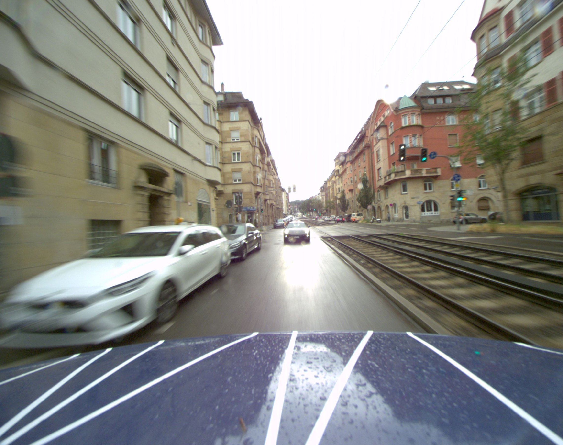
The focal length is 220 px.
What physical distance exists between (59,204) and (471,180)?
1723 inches

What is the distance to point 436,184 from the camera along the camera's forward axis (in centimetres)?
3232

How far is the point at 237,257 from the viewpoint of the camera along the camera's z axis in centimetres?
819

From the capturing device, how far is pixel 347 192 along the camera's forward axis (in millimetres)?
69745

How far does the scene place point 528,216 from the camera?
15.0m

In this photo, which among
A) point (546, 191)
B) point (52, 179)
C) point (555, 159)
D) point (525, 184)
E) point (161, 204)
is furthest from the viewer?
point (525, 184)

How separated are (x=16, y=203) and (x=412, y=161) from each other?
38.8m

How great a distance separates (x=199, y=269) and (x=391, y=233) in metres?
16.8

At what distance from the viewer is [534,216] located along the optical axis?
14523 mm

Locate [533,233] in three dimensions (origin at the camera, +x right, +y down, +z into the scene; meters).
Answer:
(13.01, 0.59, 10.58)

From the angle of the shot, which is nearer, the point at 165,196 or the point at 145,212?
the point at 145,212

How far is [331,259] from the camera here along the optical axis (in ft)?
28.8

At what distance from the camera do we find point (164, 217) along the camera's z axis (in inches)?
474

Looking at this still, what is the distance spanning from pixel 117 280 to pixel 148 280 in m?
0.38

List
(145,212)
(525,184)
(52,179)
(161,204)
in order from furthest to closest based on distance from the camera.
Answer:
(525,184), (161,204), (145,212), (52,179)

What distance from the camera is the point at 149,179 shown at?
11.2m

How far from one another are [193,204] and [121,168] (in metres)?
5.89

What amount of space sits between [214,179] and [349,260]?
1292cm

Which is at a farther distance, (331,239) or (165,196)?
(331,239)

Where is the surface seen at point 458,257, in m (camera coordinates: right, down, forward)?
(6.98, 1.37, 8.28)

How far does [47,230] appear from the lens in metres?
6.36

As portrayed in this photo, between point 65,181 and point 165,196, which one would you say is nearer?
point 65,181

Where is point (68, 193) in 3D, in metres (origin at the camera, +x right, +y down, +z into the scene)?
(-6.16, -0.86, 6.94)
